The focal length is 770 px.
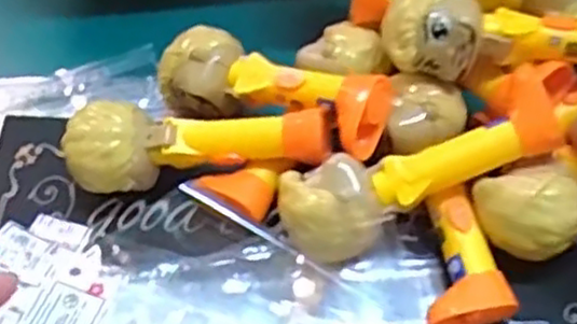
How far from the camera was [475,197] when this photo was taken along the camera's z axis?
1.101ft

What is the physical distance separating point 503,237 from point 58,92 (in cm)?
25.7

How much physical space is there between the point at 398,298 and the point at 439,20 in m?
0.122

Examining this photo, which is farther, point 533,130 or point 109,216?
point 109,216

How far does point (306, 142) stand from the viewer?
0.343 metres

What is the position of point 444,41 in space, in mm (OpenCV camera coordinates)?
(68, -53, 337)

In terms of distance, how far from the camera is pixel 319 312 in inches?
12.87

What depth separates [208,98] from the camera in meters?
0.382

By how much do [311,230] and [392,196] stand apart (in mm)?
38

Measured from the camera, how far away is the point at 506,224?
0.325 metres

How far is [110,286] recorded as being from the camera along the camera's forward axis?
0.341 metres

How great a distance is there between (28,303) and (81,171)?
6.3 cm

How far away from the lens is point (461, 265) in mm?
326

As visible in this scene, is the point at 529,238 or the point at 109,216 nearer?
the point at 529,238

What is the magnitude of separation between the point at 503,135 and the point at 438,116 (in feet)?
0.117

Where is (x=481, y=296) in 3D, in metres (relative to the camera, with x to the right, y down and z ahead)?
(0.080, 0.056, 0.319)

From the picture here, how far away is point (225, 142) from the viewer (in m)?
0.349

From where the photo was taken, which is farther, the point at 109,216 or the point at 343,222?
the point at 109,216

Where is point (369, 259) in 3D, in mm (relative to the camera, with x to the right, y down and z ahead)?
(37, 44, 348)

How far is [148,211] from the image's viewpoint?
1.218 ft

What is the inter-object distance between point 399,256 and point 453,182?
0.144 ft
